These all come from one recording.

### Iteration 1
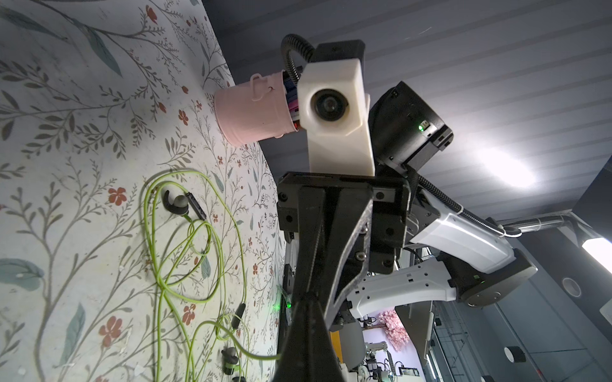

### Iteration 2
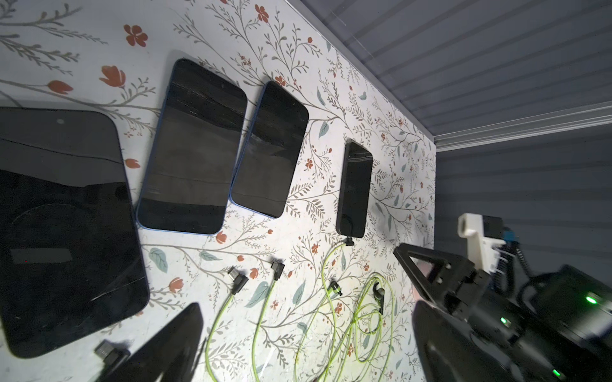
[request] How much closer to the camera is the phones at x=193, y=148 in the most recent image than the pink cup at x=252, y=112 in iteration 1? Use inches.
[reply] 5.1 inches
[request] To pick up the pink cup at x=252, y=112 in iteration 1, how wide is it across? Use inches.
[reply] 4.5 inches
